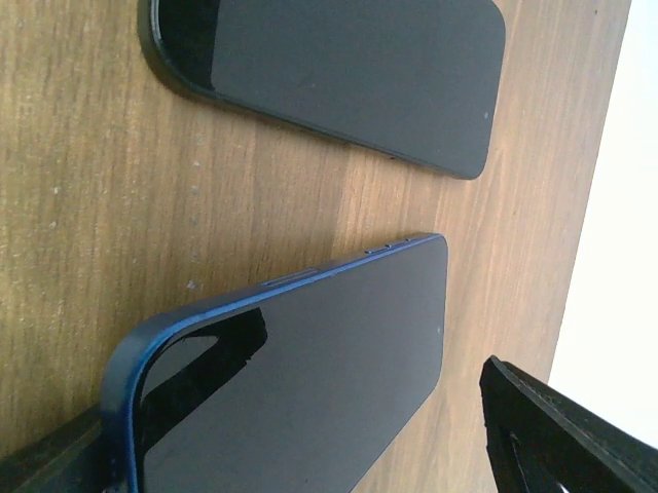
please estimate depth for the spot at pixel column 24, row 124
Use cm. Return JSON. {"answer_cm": 7}
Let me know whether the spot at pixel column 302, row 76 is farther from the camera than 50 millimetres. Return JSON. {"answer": true}
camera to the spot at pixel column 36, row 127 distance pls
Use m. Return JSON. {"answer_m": 0.07}
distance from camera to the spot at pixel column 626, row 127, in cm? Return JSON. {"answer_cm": 39}
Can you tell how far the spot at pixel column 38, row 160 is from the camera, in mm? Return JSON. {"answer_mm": 71}
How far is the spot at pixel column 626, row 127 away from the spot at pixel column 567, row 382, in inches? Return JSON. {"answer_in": 10}
